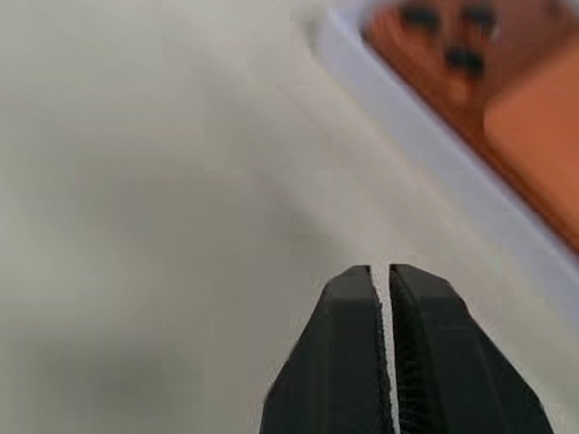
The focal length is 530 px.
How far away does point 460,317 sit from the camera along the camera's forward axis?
0.072m

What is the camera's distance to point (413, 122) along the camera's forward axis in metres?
0.164

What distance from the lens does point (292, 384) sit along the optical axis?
6.6 cm

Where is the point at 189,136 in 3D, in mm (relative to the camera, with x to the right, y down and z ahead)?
(-29, -24, 159)

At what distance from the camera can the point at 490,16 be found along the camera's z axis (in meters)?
0.181

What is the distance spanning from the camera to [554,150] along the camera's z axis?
0.512 feet

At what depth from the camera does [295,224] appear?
0.497 feet

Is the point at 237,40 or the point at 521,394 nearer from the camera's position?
the point at 521,394

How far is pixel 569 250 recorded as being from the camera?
0.146 metres

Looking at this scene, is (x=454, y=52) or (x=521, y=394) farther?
(x=454, y=52)

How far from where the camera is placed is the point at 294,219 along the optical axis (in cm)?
15.2

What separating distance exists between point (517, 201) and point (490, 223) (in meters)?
0.012

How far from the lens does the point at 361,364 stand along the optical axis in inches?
2.56

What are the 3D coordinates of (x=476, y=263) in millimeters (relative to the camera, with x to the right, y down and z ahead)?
(57, 14, 157)

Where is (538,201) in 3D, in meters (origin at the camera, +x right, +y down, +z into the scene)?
(0.074, -0.005, 0.150)

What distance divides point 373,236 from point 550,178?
0.056 m

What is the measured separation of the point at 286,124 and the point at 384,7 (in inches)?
2.08

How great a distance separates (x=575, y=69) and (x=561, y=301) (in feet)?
0.267

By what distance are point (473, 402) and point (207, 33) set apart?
15.3 centimetres
